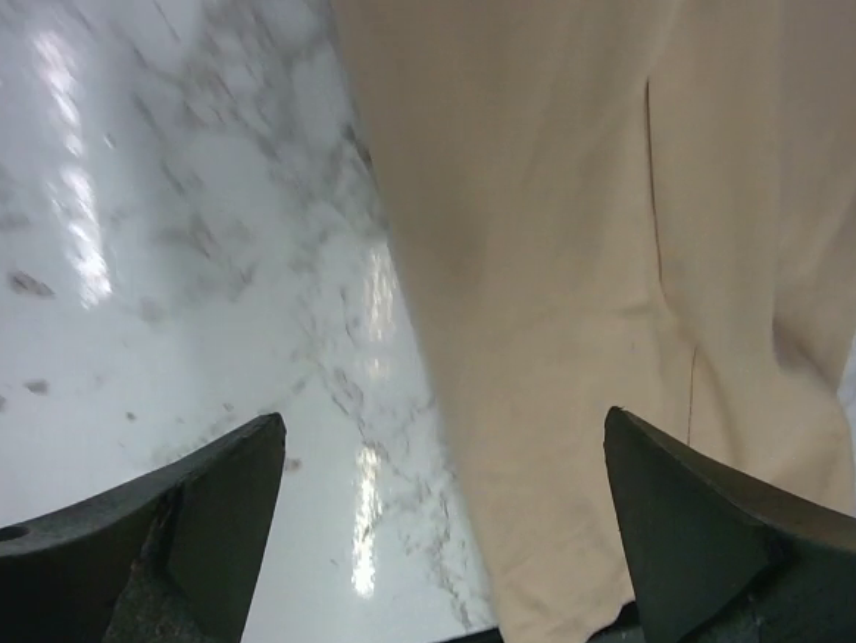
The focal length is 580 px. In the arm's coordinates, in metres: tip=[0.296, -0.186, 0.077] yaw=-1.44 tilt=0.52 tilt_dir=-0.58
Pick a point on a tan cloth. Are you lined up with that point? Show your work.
Tan cloth: at (634, 190)
Going straight down, the gripper lands at: (376, 324)
Offset right in the image ≈ 0.101 m
Offset up in the image ≈ 0.039 m
Image right, in the arm's axes = (cos(yaw), sin(yaw)) = (cos(-1.44), sin(-1.44)) = (0.130, -0.991)
Image up, in the arm's axes = (-sin(yaw), cos(yaw)) = (0.991, 0.130)
Move = offset right × image right + offset up × image up = 0.101 × (0.130, -0.991) + 0.039 × (0.991, 0.130) = (0.052, -0.095) m
Goal = tip + move = (0.296, -0.186) + (0.052, -0.095) = (0.348, -0.281) m
Distance to move = √(0.052² + (-0.095)²) = 0.108 m
Lined up (within 0.02 m)? 0.108 ≥ 0.02, so no
